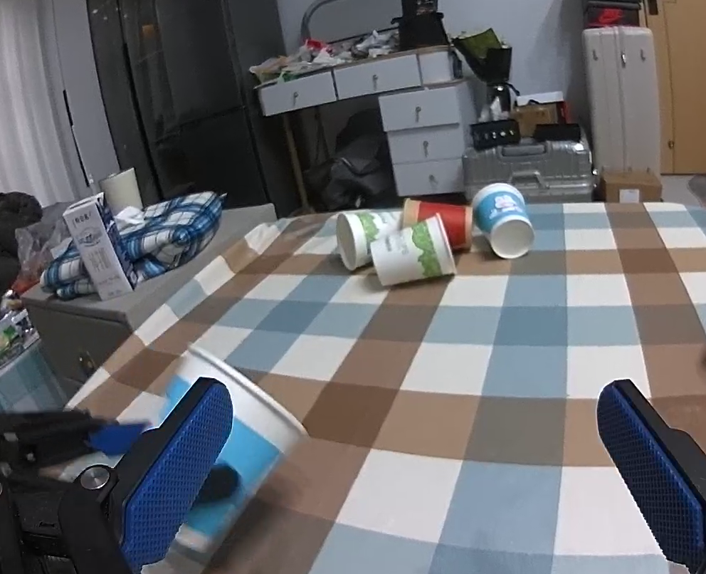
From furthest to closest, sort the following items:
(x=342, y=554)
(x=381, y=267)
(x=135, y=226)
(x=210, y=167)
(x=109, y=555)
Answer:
(x=210, y=167)
(x=135, y=226)
(x=381, y=267)
(x=342, y=554)
(x=109, y=555)

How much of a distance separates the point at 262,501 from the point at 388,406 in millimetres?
118

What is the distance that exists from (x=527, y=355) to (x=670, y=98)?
2.045 m

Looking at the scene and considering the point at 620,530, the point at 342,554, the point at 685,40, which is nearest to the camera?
the point at 620,530

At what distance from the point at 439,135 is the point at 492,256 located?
136.0 centimetres

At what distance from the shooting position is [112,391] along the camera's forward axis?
16.15 inches

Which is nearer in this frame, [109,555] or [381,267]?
[109,555]

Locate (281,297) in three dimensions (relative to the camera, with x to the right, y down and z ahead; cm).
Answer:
(-8.7, 1.3, 53.0)

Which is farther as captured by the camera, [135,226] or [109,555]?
[135,226]

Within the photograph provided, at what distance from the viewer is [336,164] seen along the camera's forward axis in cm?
202.0

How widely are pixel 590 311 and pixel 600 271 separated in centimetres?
8.1

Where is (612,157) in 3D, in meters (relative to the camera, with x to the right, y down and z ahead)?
(0.987, -0.494, 1.421)

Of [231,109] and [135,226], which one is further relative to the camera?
[231,109]

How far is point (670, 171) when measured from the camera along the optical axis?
1708 mm

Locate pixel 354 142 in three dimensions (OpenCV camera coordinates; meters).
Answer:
(-0.005, -0.710, 2.098)

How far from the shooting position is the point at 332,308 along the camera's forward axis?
1.565ft

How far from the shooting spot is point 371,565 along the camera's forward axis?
20.8 cm

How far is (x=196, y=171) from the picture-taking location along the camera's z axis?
90.23 inches

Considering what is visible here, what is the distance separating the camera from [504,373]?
0.322 m

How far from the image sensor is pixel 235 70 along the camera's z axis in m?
1.898

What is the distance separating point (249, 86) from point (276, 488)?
209.8 centimetres

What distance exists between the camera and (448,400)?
31.3 centimetres

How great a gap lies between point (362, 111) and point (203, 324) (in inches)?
76.42
